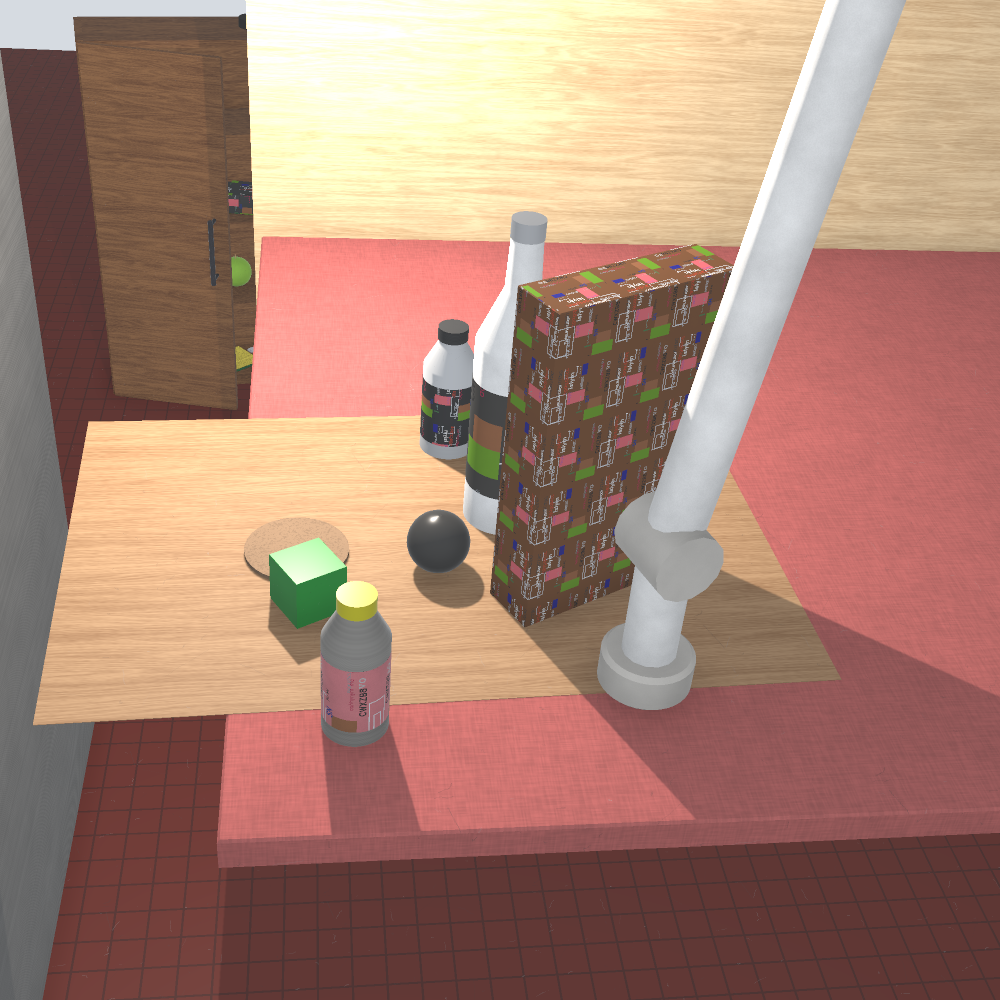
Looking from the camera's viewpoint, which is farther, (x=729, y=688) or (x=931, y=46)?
(x=931, y=46)

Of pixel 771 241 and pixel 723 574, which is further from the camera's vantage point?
pixel 723 574

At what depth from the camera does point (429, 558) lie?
1.14 metres

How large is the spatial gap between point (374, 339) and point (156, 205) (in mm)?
1468

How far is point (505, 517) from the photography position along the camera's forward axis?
109.2 cm

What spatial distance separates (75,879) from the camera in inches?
76.75

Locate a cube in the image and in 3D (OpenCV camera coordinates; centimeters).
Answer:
[306, 581], at (-15.9, 6.7, 107.1)

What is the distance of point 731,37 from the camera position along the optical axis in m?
1.66

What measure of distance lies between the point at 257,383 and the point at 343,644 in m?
0.56

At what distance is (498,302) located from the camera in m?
1.12

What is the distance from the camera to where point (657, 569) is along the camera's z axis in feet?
3.14

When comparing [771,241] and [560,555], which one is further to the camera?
[560,555]

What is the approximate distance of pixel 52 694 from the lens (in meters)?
1.01

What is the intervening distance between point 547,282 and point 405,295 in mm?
659

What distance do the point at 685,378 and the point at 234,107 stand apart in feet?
7.16

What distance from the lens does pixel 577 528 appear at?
1087 mm

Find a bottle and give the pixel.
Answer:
(447, 392)

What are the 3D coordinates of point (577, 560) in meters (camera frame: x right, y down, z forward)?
(0.066, 0.052, 1.110)

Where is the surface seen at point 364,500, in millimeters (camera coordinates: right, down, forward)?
(-131, 0, 1254)
